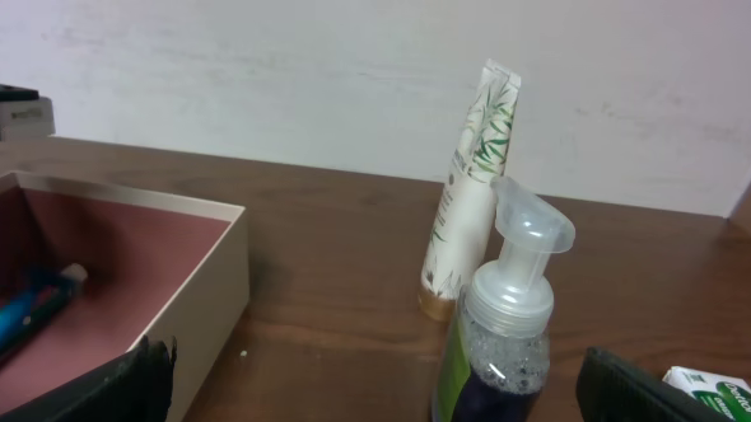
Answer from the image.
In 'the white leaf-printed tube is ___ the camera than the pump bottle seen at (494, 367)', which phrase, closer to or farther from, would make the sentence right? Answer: Farther from
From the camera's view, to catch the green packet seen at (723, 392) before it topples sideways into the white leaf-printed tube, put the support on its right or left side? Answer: Left
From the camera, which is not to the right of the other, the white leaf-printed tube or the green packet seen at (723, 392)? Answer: The white leaf-printed tube
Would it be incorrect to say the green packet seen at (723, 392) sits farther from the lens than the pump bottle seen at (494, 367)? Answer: No
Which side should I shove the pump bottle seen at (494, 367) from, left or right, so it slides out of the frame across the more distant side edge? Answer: Right
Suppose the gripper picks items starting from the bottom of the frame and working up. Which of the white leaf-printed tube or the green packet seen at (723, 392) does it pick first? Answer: The green packet
